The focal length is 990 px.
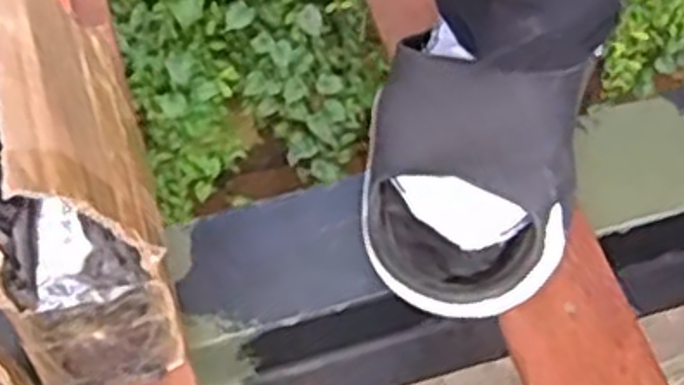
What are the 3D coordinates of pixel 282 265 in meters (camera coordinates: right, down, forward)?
(-0.032, 0.039, 0.536)

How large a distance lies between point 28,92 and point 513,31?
0.660ft

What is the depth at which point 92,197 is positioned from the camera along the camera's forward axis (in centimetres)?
36.9

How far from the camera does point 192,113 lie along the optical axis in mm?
2739

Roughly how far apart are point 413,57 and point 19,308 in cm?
24.3

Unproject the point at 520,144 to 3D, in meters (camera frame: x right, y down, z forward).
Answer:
(0.089, -0.024, 0.490)

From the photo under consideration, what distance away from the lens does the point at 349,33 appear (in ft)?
9.67

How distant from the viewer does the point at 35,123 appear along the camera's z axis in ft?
1.20

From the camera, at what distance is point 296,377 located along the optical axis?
0.65 meters

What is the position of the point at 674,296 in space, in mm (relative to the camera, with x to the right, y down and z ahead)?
(228, 71, 678)

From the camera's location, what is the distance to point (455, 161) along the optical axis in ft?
1.61

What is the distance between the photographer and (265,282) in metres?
0.53

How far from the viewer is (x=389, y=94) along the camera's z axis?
528 mm

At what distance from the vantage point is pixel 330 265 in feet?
1.75

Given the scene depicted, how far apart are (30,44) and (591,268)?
0.30 metres
